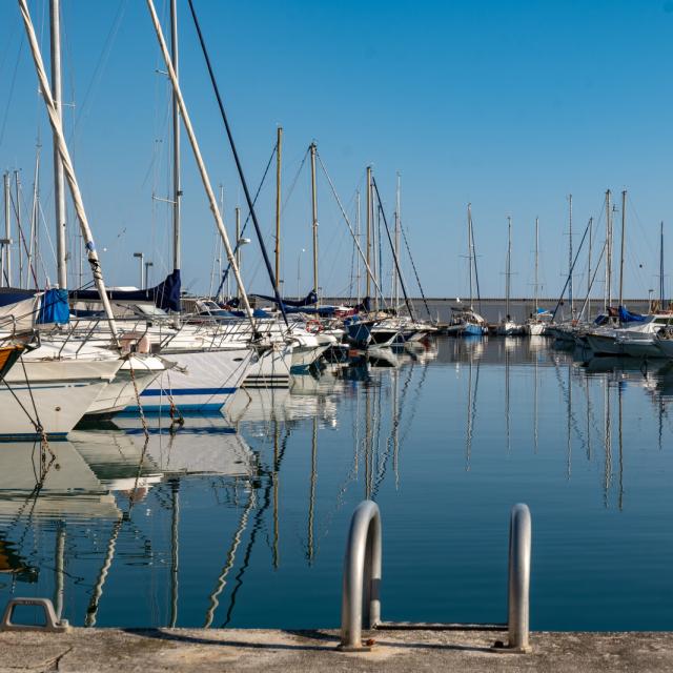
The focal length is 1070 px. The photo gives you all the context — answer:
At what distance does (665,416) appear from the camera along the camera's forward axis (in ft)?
88.6

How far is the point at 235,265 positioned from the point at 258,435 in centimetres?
517

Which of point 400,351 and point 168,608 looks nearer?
point 168,608

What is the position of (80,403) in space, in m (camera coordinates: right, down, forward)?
(-4.86, 1.27, 20.34)

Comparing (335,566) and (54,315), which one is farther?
(54,315)

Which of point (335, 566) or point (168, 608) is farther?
point (335, 566)

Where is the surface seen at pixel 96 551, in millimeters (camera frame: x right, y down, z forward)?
(-2607, 2333, 11633)

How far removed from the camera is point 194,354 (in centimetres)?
2578

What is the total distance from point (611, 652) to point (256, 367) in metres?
28.6

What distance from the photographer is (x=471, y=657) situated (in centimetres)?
644

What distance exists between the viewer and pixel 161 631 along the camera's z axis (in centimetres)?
698

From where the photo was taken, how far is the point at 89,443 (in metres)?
20.8

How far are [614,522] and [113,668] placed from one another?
8944 mm

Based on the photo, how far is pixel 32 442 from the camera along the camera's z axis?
20453mm

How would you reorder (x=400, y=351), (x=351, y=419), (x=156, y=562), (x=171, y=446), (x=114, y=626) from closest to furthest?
(x=114, y=626), (x=156, y=562), (x=171, y=446), (x=351, y=419), (x=400, y=351)

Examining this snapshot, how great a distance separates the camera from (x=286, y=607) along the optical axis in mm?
9695

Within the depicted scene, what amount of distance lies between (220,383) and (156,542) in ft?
45.8

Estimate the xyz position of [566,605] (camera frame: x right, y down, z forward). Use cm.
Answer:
(212, 247, 988)

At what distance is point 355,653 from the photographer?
6523 millimetres

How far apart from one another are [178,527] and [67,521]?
146cm

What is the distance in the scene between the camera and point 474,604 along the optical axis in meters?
9.85

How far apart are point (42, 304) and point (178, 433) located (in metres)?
3.87

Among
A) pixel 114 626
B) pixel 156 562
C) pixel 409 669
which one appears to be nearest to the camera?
pixel 409 669
